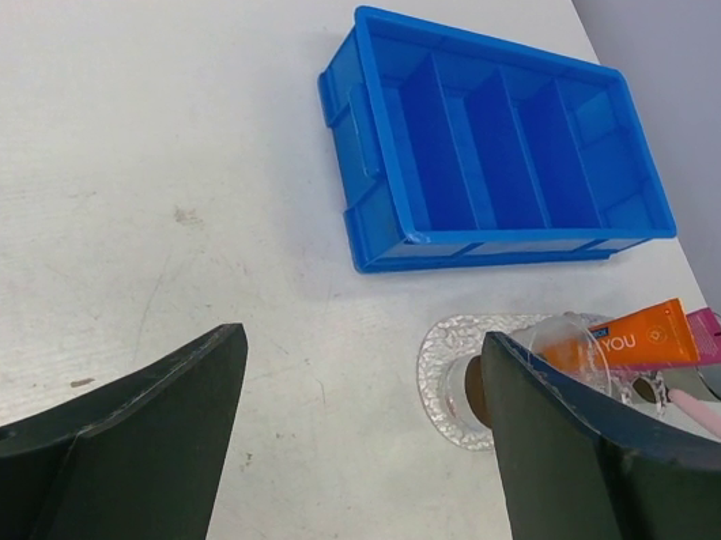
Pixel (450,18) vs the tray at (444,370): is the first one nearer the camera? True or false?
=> false
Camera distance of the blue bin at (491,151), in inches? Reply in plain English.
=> Close to 20.8 inches.
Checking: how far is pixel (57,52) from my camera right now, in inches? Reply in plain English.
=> Looks like 15.0 inches.
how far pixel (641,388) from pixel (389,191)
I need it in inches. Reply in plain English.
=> That's roughly 12.1 inches.
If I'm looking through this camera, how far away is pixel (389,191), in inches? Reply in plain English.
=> Roughly 15.0 inches.
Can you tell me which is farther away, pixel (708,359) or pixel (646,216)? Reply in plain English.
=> That's pixel (646,216).
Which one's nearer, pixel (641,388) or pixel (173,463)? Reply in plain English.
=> Looks like pixel (173,463).
